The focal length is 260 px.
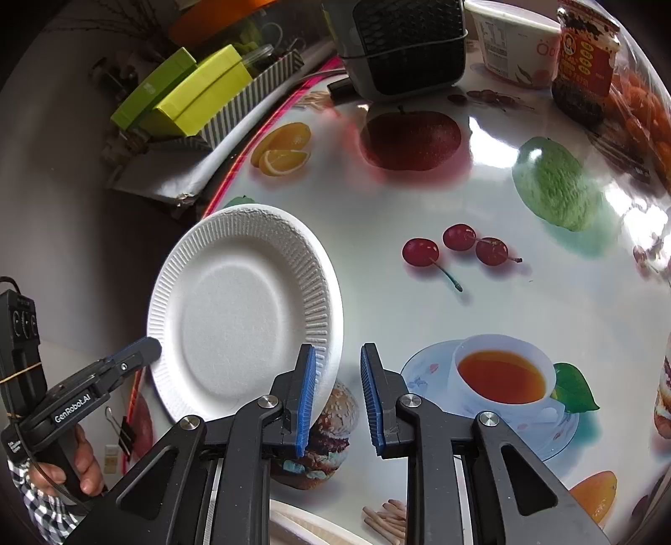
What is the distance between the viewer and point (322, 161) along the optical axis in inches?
7.57

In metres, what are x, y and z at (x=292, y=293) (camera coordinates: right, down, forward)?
(-0.025, 0.005, 0.150)

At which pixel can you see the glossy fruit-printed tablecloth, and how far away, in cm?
[524, 302], 11.0 cm

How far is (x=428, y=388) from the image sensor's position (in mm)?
115

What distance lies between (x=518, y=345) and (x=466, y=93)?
0.737 ft

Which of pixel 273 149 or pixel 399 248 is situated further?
pixel 273 149

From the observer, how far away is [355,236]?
15.8cm

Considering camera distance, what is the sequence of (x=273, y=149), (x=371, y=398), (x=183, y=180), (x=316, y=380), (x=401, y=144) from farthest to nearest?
(x=183, y=180) → (x=273, y=149) → (x=401, y=144) → (x=316, y=380) → (x=371, y=398)

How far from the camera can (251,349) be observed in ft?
0.501

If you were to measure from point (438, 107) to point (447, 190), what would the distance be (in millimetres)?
101

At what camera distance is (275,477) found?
0.124 metres

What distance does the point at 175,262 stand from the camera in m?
0.185

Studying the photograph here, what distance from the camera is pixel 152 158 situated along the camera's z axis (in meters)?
0.421

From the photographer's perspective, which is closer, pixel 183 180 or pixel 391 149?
pixel 391 149

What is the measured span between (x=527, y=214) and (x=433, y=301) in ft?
0.279

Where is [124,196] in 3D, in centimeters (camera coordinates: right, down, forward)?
(-75.9, -31.7, 66.1)

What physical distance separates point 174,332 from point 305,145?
197 millimetres

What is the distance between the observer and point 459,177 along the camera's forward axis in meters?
0.146
